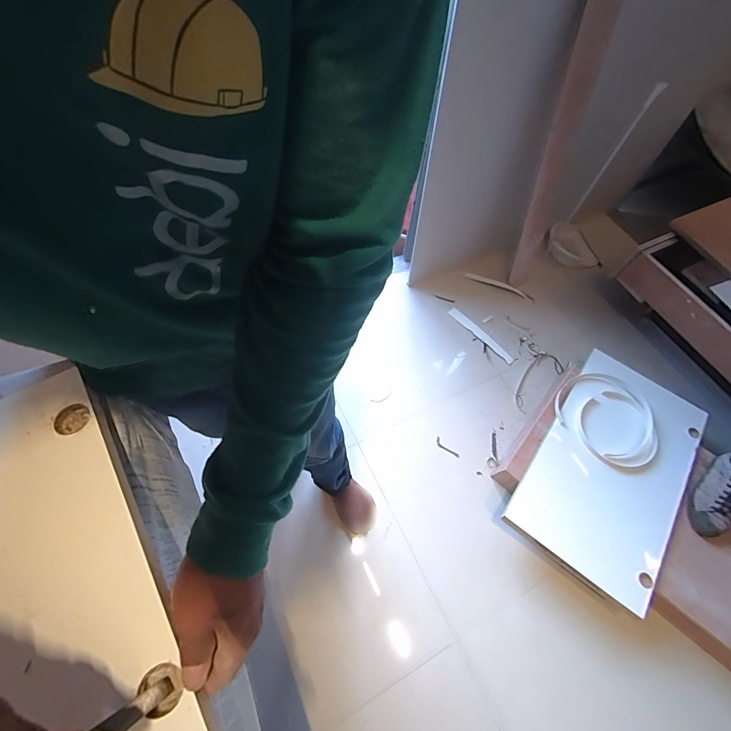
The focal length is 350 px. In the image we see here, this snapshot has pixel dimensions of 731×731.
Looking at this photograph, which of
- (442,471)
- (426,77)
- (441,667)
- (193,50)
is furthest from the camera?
(442,471)

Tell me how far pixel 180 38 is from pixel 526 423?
1228mm

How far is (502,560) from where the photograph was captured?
996 mm

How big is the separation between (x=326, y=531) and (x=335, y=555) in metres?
0.07

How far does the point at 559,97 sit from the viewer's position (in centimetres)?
99.4

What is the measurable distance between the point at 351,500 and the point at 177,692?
80.8 centimetres

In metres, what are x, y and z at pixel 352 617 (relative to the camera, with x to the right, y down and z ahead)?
(-0.034, 0.692, 0.951)

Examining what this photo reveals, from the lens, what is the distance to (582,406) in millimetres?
1086

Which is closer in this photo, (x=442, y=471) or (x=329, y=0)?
(x=329, y=0)

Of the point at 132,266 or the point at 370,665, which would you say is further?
the point at 370,665

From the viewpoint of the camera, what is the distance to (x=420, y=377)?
1332mm

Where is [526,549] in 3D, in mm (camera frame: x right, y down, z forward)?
(467, 535, 1008)

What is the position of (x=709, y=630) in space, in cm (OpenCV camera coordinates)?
(82.8, 63.7, 83.3)

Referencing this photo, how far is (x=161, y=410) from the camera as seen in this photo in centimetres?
53.0

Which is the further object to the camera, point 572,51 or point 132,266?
point 572,51

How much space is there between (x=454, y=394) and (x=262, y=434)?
1.11 meters

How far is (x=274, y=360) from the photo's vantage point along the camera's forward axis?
258mm

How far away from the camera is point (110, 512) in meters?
0.33

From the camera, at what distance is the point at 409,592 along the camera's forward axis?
3.175ft

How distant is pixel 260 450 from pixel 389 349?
44.18 inches

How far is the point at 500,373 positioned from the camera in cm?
131.4

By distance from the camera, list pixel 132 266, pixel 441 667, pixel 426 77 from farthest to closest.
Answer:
pixel 441 667 > pixel 132 266 > pixel 426 77

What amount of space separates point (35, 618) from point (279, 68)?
44.5cm
